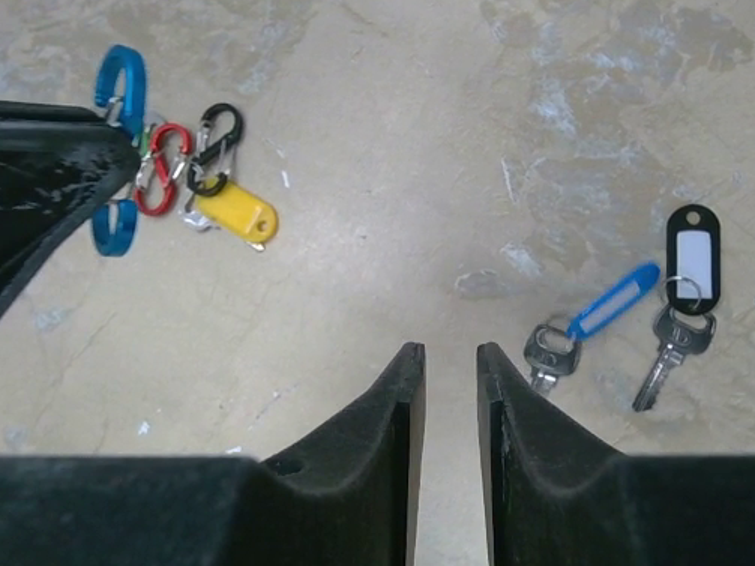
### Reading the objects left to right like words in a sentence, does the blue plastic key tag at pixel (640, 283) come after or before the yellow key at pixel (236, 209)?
after

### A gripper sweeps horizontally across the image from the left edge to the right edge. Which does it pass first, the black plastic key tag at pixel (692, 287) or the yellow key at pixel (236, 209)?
the yellow key

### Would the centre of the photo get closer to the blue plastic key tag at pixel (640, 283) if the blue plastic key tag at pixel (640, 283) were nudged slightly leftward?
yes

